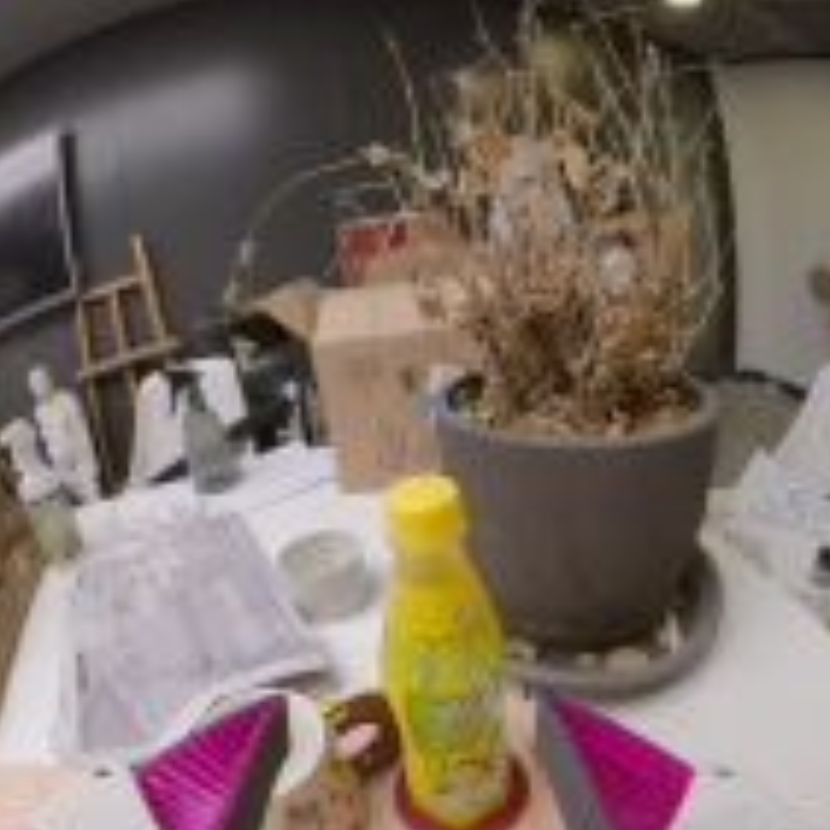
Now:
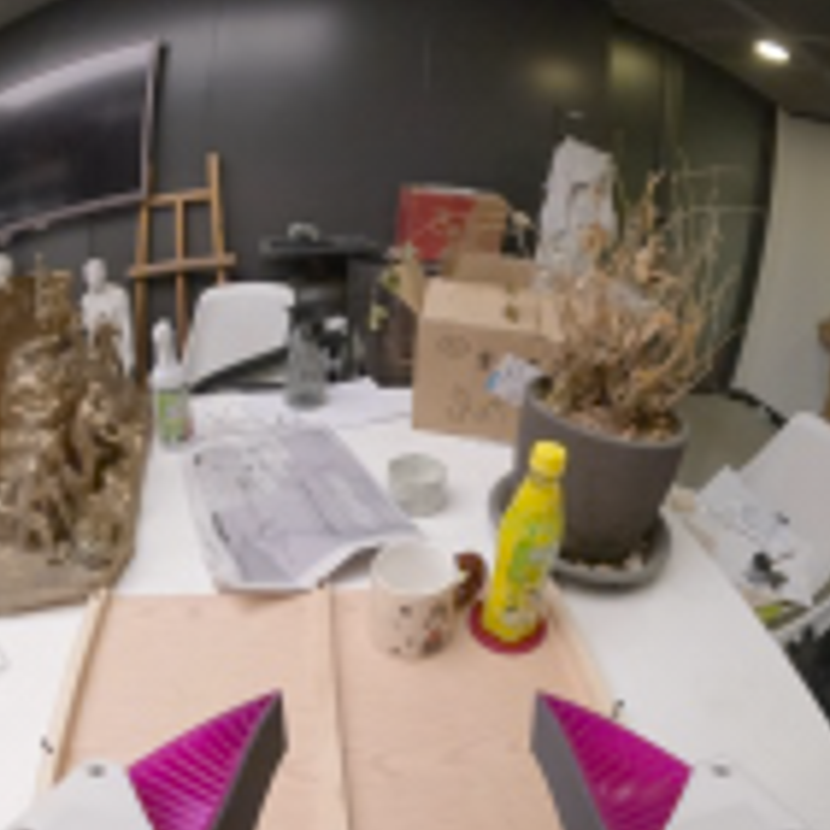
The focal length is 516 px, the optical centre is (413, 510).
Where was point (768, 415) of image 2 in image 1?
[781, 388]
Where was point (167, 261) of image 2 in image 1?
[113, 357]
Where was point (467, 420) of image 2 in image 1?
[407, 467]
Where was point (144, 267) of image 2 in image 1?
[90, 367]
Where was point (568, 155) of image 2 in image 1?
hidden
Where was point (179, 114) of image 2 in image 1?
[95, 202]
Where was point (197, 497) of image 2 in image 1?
[67, 631]
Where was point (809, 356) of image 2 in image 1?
[807, 312]
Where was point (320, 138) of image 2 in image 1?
[243, 196]
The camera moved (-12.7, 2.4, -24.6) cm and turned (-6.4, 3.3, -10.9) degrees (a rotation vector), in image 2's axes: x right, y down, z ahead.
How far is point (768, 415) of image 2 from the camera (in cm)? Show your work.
Match in image 1: (781, 388)
Lens distortion: too large to triangulate
Estimated depth ~ 335.8 cm
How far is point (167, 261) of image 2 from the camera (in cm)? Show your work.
Match in image 1: (113, 357)
Lens distortion: too large to triangulate
Estimated depth ~ 206.8 cm
